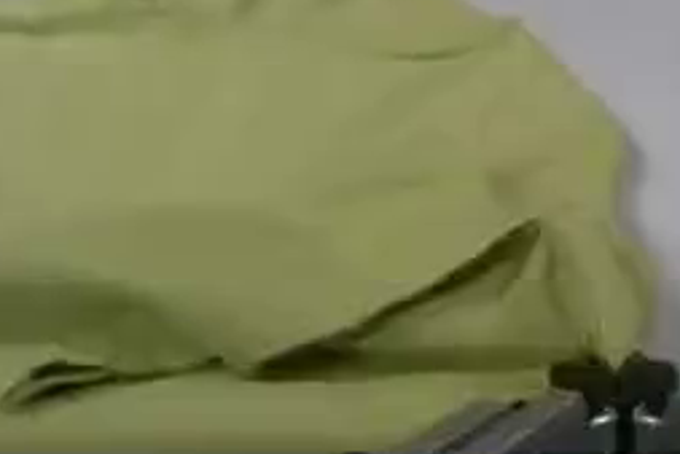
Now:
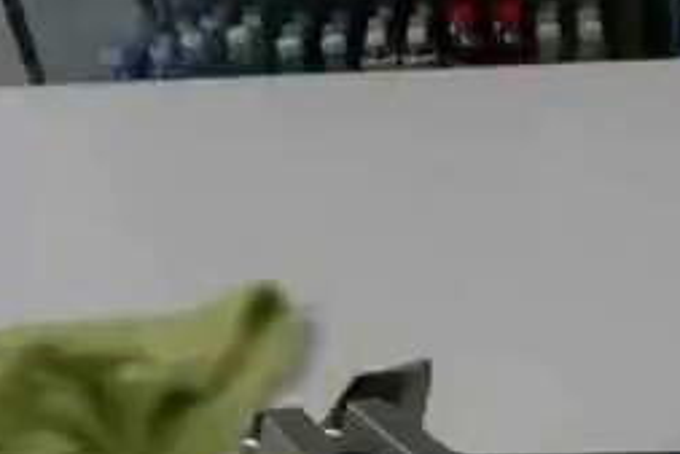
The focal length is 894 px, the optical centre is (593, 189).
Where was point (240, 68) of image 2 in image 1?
out of view
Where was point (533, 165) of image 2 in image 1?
out of view
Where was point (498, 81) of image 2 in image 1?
out of view
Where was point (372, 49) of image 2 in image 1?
out of view
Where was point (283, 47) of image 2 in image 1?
out of view
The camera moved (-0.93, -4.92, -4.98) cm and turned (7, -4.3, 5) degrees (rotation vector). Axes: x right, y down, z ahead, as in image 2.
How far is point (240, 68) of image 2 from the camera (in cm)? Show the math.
Match in image 1: out of view, so can't triangulate
Depth ~ 147.8 cm
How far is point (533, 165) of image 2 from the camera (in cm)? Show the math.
Match in image 1: out of view, so can't triangulate
Depth ~ 59.5 cm
